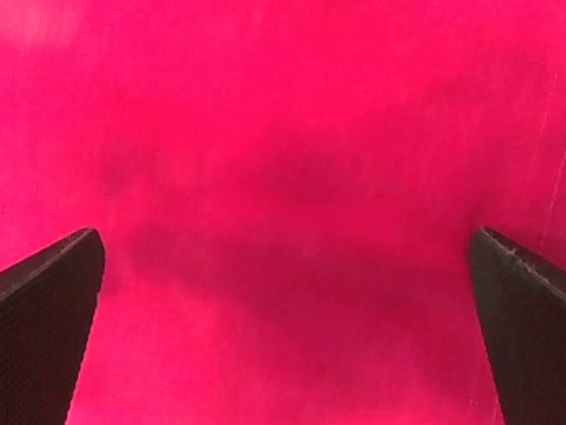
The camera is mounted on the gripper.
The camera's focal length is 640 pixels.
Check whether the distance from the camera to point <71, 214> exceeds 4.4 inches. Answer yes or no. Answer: yes
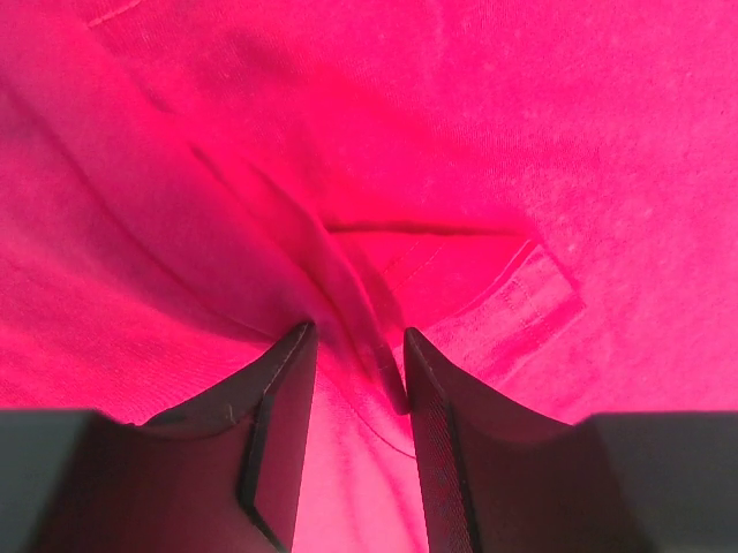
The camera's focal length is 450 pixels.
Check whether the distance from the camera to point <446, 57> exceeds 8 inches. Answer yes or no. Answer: no
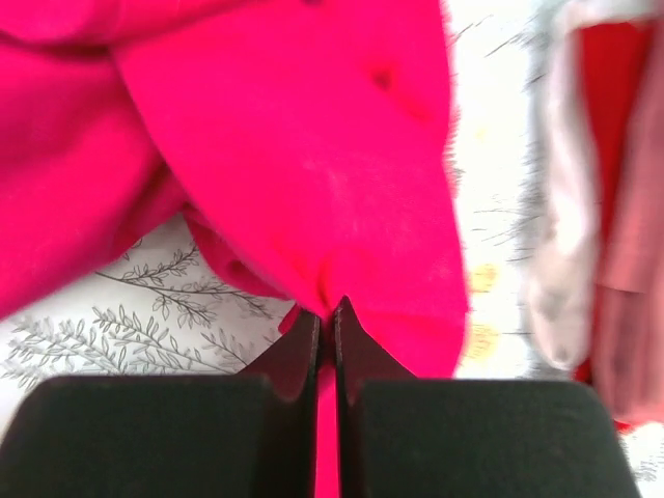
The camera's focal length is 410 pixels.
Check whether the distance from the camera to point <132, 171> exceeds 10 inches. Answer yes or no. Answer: no
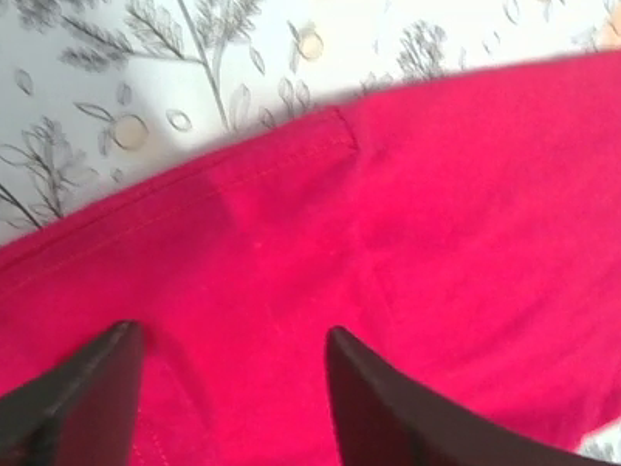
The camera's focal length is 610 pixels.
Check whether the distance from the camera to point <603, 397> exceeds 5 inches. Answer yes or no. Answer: yes
